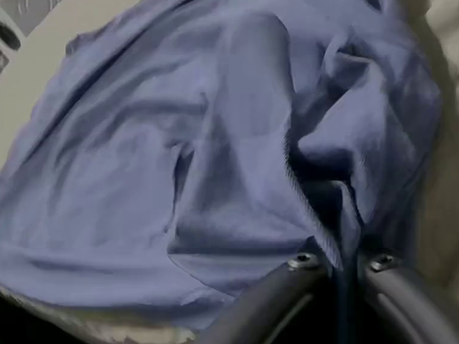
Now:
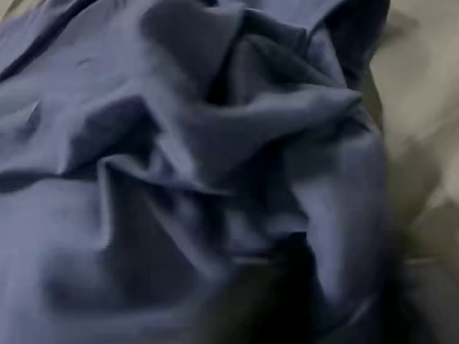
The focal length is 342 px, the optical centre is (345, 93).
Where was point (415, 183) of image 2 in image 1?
out of view
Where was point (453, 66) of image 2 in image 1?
out of view
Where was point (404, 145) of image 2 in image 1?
out of view
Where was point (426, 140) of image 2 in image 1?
out of view
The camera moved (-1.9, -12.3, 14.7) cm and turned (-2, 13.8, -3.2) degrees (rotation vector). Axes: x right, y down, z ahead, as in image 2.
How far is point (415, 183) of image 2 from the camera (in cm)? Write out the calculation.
In image 1: out of view, so can't triangulate
Depth ≈ 12.0 cm
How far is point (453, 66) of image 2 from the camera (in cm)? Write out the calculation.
In image 1: out of view, so can't triangulate
Depth ≈ 15.2 cm
